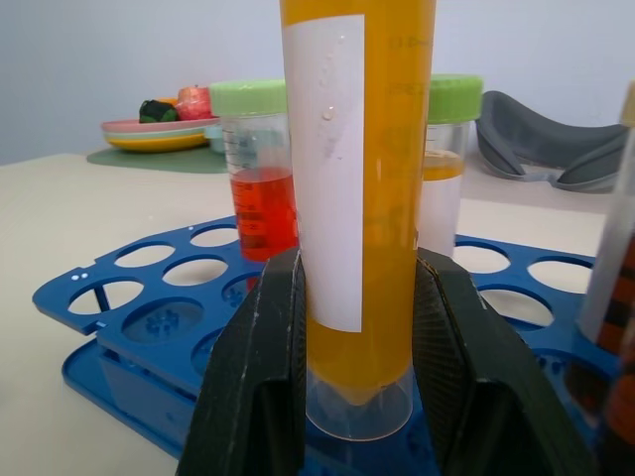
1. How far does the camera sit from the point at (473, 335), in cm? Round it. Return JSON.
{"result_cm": 6}
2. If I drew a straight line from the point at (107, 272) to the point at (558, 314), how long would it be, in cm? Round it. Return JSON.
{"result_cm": 18}
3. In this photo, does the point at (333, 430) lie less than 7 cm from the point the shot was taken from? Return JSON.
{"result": false}
